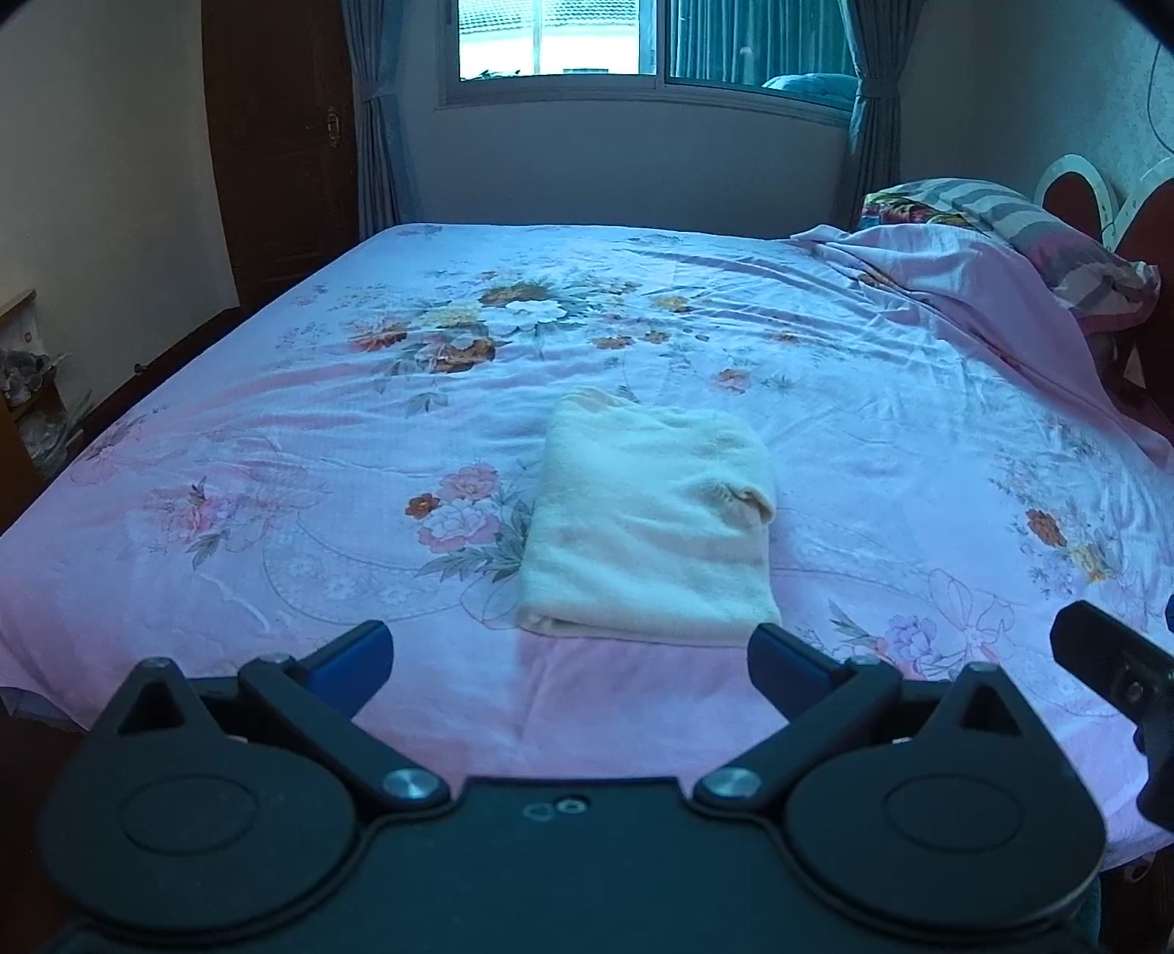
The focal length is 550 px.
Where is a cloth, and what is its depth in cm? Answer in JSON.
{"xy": [649, 525], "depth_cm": 41.2}
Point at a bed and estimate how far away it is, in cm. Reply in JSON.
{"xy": [257, 455], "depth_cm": 54.9}
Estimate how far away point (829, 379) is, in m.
0.657
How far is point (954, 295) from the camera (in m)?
0.776
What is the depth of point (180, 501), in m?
0.486
